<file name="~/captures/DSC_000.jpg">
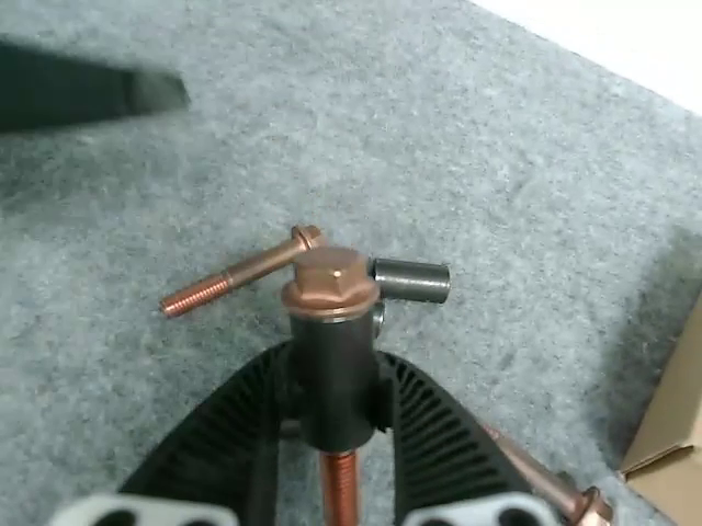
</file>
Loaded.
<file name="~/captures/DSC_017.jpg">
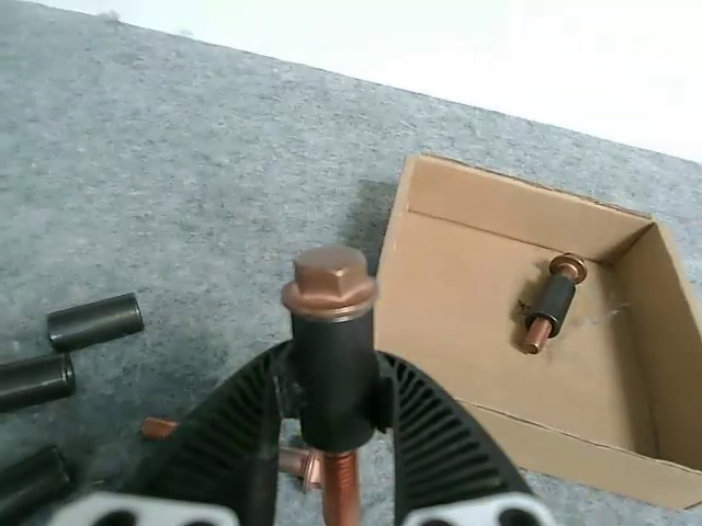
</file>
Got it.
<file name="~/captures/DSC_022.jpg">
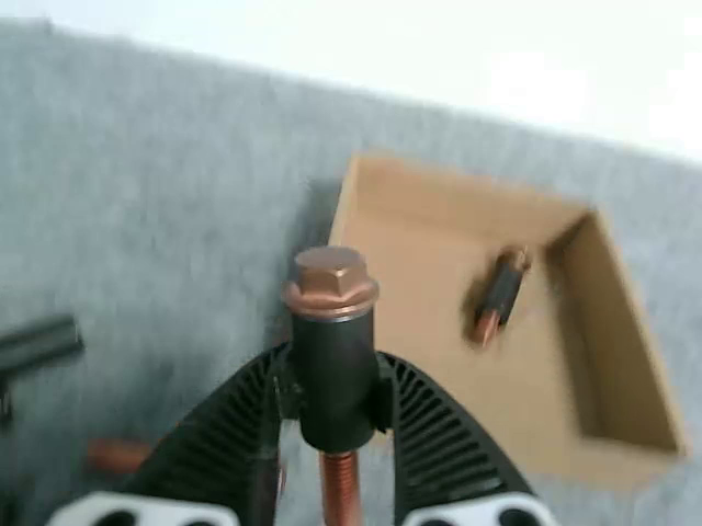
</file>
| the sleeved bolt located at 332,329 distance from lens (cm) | 10.6 |
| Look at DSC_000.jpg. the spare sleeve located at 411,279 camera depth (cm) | 21.6 |
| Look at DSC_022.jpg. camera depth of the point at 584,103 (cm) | 44.3 |
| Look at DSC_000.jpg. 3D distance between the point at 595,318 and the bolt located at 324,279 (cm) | 17.9 |
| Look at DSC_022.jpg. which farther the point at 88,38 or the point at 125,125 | point at 88,38 |
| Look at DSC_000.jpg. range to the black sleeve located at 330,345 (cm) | 10.6 |
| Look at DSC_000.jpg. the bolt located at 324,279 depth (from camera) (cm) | 10.6 |
